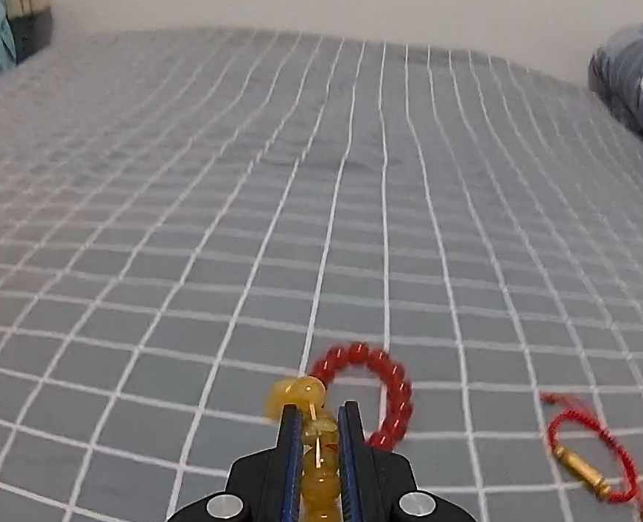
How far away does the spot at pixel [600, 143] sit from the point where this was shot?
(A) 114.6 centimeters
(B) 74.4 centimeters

B

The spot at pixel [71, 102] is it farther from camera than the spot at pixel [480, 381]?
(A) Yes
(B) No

A

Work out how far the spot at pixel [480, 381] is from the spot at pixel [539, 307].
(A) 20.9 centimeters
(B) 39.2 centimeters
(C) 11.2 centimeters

C

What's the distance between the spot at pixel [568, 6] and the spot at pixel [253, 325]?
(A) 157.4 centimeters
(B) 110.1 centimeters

B

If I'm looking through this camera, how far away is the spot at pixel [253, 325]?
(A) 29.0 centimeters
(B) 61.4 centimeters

A

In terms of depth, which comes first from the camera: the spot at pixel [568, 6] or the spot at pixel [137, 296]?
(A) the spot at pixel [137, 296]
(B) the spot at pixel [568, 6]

A

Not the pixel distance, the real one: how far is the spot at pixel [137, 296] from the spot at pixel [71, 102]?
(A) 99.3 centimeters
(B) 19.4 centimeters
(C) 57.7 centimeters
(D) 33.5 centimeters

C

